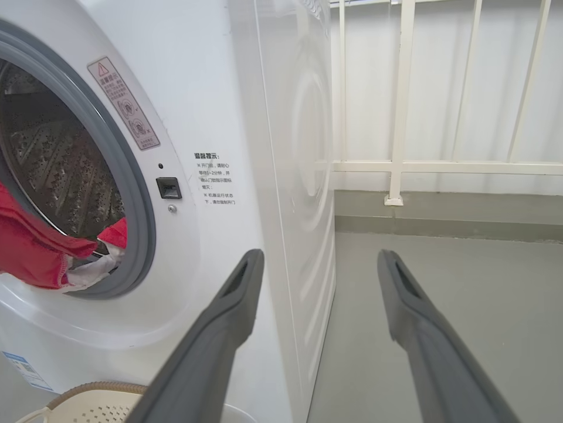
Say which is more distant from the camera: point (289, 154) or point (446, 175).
point (446, 175)
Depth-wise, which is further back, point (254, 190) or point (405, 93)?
point (405, 93)
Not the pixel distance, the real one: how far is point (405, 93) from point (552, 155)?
22.9 inches
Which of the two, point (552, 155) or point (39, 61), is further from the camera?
point (552, 155)
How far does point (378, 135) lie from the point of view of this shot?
39.9 inches
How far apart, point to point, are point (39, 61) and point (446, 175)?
45.4 inches
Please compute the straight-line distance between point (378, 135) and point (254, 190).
35.3 inches
